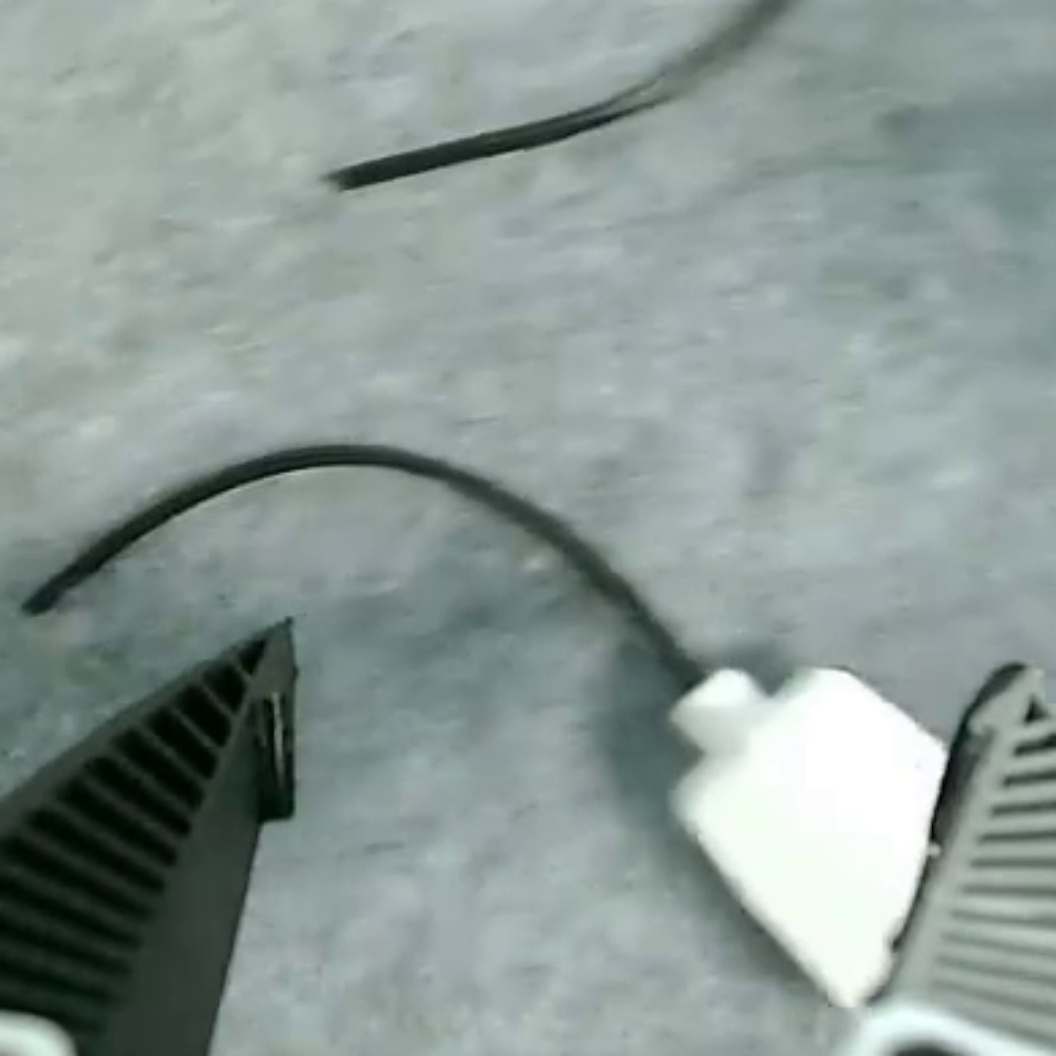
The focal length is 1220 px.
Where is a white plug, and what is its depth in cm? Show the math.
Position in the image: (813, 823)
Edge pixels: (730, 888), (911, 720)
Span in the image = √((911 − 730)² + (888 − 720)²) = 247 px
Physical span ≈ 3.3 cm
Distance = focal length × physical span / span in the image = 1220 × 3.3 / 247 = 16.3 cm
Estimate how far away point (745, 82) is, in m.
0.189
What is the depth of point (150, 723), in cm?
11.4
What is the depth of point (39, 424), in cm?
20.9
